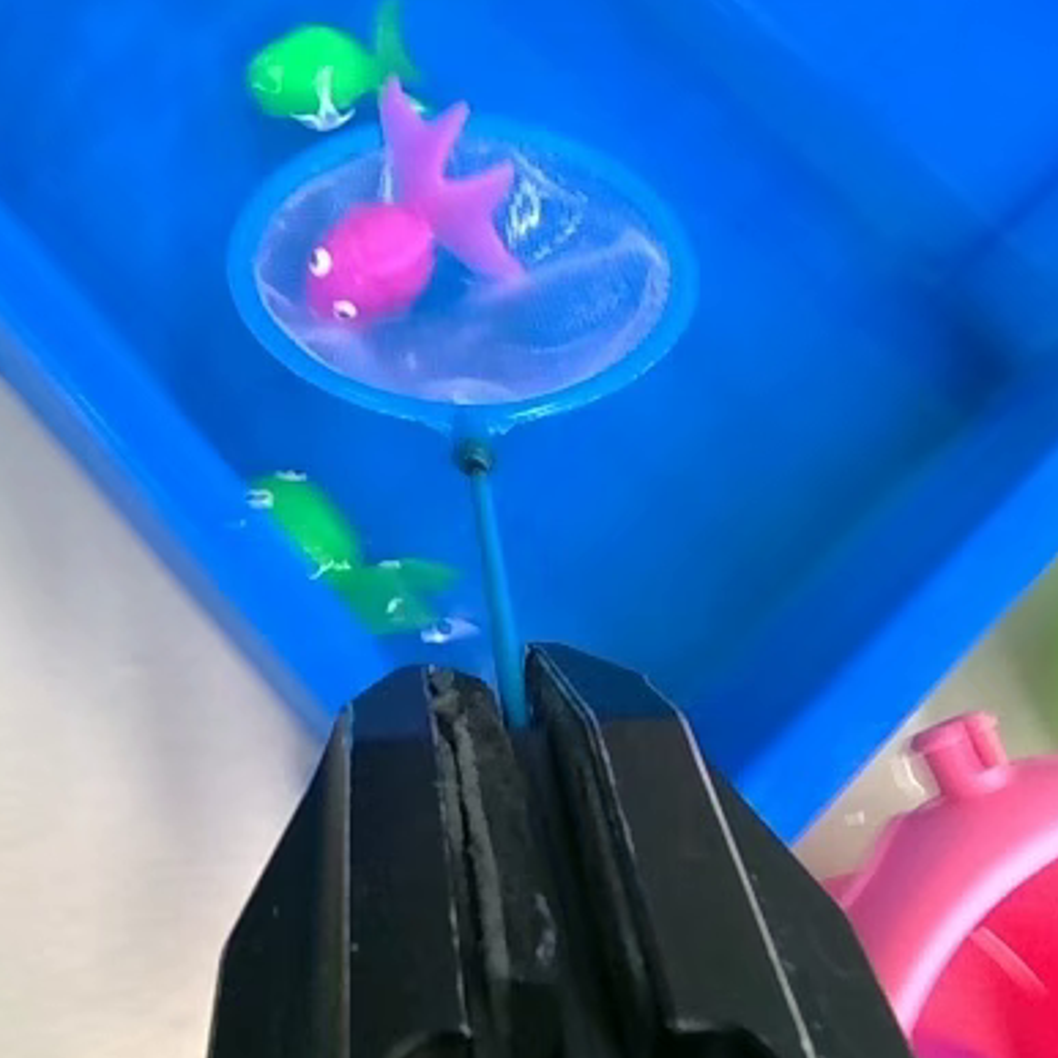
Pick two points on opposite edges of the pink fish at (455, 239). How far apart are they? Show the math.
Real span ≈ 2.8 cm
Opposite edges: (369, 202), (518, 266)
Span in the image = √((518 − 369)² + (266 − 202)²) = 162 px
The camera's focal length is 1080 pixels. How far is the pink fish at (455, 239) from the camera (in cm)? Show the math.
Distance from the camera = focal length × real span / span in the image = 1080 × 2.8 / 162 = 18.7 cm
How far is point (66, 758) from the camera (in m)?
0.200
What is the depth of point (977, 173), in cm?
23.5
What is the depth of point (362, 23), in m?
0.244
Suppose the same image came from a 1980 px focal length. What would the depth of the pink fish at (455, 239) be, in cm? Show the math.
Distance from the camera = focal length × real span / span in the image = 1980 × 2.8 / 162 = 34.2 cm
